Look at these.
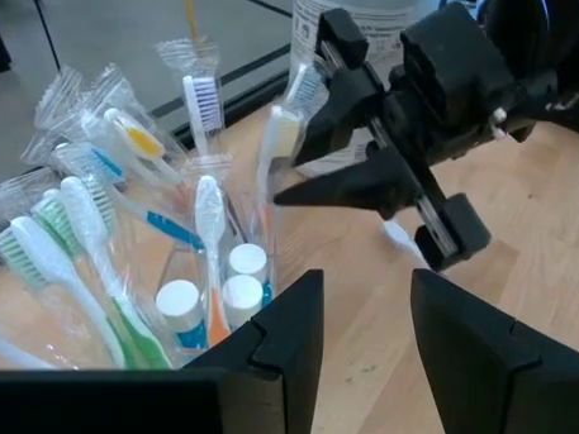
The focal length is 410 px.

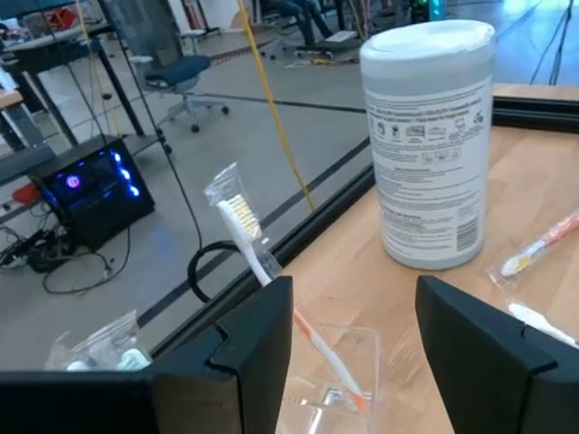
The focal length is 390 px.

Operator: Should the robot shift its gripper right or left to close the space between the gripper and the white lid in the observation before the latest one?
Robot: left
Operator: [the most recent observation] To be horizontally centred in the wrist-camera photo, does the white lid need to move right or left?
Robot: left
